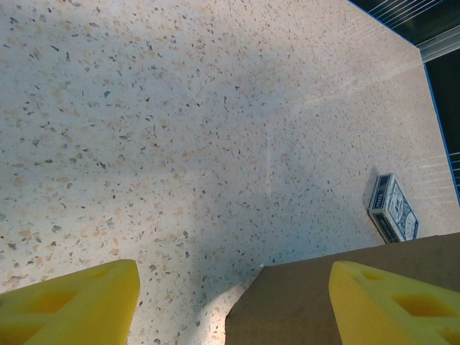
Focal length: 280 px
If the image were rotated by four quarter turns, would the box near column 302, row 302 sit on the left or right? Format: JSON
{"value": "right"}
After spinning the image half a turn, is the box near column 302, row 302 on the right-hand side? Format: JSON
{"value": "no"}
